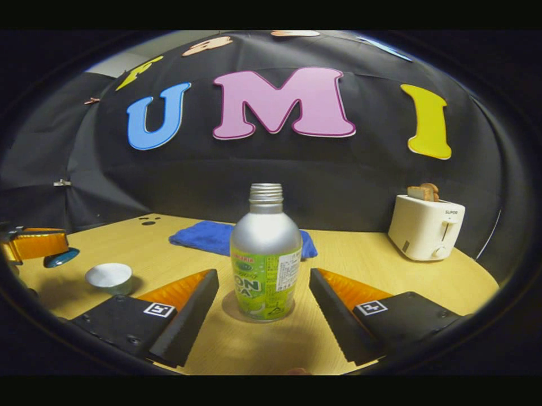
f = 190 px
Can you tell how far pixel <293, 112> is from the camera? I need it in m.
I'd estimate 0.444 metres.
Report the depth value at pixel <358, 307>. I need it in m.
Looks like 0.073 metres.
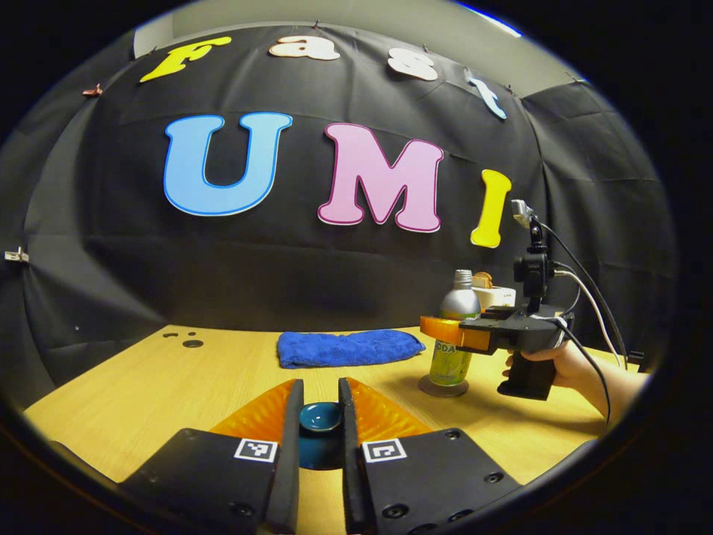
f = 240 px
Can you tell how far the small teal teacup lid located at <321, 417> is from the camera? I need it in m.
I'd estimate 0.098 metres.
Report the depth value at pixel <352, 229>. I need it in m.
Looks like 0.596 metres.
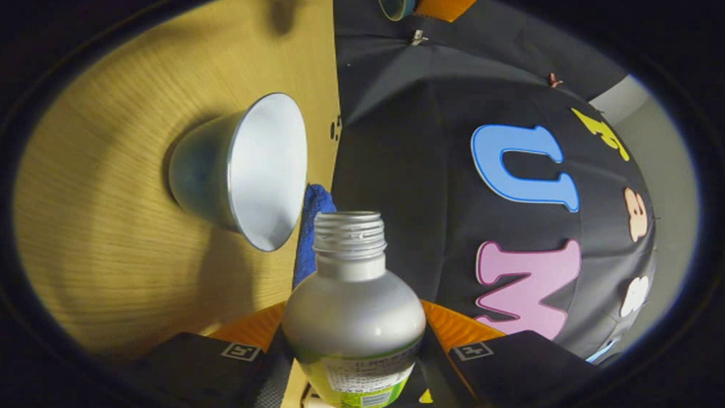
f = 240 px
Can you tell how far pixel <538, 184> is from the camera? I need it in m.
I'd estimate 0.522 metres.
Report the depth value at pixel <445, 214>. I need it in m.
Looks like 0.551 metres.
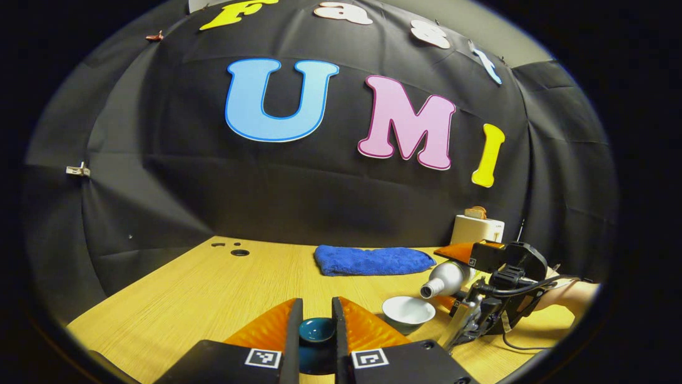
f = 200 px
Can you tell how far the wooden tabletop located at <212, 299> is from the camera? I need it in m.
I'd estimate 0.226 metres.
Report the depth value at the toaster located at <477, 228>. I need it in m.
Looks like 0.601 metres.
